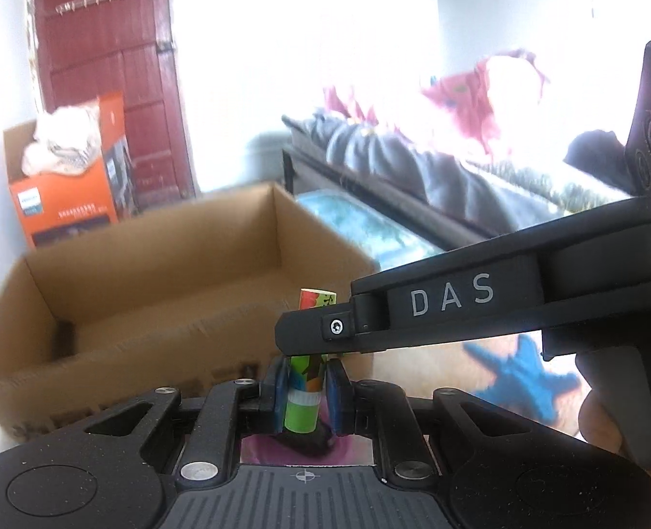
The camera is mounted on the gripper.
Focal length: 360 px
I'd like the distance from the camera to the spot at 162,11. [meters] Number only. 1.386
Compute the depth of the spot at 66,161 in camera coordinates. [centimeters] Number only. 95.5
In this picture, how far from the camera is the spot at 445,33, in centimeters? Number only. 213.3
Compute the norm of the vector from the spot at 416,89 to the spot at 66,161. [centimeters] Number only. 114.3
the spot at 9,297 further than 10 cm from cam Yes
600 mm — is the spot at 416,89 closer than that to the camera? No
